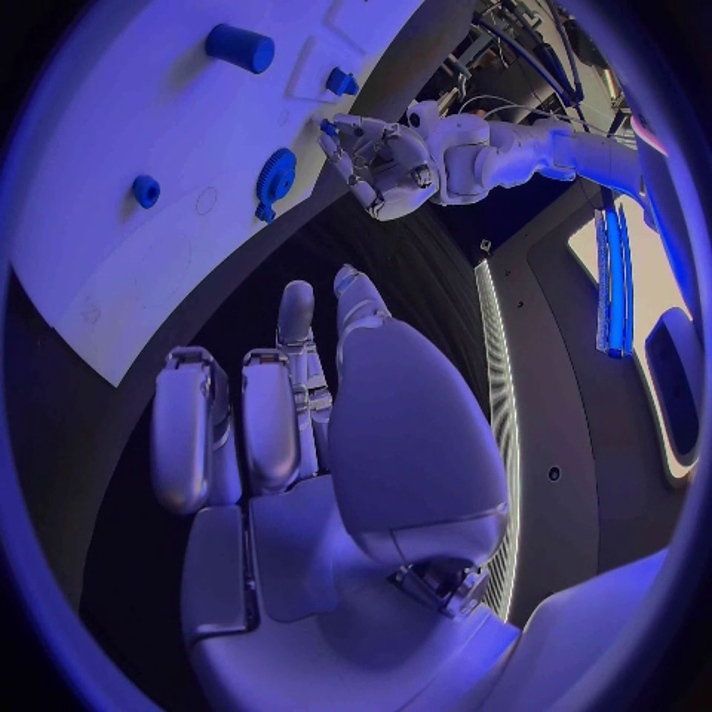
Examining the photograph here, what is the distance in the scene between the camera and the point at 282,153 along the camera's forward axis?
171mm

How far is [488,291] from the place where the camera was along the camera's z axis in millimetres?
2444

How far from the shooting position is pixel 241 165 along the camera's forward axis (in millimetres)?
137

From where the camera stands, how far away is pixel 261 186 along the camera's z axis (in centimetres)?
18.0

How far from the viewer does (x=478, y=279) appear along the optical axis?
261.6cm

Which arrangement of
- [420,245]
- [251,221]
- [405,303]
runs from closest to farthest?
[251,221]
[405,303]
[420,245]

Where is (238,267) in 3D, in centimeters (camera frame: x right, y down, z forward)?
(-19.1, -12.0, 29.6)

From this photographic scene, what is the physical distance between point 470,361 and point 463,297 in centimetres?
66.3

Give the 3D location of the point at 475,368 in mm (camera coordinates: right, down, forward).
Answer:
(1173, 96, 1661)

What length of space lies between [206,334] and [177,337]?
0.205 ft

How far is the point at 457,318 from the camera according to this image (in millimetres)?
1668

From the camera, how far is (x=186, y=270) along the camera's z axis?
154 millimetres

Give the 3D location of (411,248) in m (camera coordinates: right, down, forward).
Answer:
(0.471, -0.665, 1.416)

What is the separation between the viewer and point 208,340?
0.277m

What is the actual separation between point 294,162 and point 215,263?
0.457 ft

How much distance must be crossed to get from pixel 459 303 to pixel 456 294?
0.080 meters

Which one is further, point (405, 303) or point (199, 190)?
point (405, 303)

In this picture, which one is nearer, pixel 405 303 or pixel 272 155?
pixel 272 155

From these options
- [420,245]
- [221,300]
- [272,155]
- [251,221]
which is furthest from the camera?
[420,245]

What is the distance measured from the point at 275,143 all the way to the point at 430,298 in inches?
55.81

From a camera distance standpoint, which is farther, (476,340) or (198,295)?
(476,340)

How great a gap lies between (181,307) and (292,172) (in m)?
0.199

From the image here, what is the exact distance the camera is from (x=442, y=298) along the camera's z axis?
155.0cm
